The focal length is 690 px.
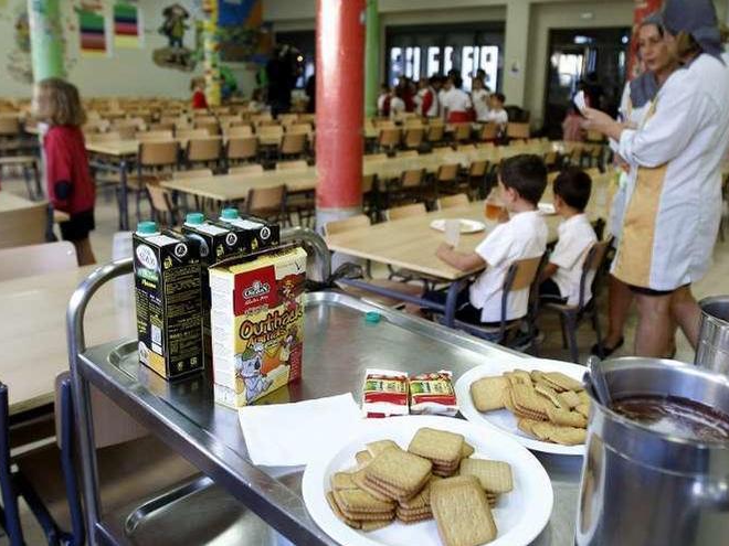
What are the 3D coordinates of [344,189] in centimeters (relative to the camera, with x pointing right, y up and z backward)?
(-14, 58, -475)

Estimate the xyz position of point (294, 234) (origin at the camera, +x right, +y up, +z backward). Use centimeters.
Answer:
(-14, 8, -141)

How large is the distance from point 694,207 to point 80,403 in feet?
7.12

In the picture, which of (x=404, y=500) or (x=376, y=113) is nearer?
(x=404, y=500)

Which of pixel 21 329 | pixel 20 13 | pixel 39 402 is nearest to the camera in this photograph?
pixel 39 402

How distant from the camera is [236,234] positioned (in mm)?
1183

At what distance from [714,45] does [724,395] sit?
1.99 metres

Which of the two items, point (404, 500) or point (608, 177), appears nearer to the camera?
point (404, 500)

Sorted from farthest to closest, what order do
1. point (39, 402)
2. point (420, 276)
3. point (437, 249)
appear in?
point (420, 276) → point (437, 249) → point (39, 402)

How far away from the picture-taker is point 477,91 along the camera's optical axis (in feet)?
40.7

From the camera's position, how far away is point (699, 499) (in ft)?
2.01

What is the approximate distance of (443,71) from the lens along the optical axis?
608 inches

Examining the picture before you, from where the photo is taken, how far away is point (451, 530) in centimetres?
77

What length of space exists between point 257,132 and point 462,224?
557cm

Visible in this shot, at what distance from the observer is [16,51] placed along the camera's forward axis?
14.8 m

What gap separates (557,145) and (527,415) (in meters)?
7.62

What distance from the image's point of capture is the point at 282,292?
3.71 feet

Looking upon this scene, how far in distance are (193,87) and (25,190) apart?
6.98 meters

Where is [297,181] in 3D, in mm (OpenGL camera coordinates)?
(-507, 695, -5210)

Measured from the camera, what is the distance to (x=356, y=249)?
3.21 meters

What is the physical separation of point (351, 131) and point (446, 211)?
38.8 inches

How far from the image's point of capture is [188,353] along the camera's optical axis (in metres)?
1.17

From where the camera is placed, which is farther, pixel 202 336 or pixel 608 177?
pixel 608 177
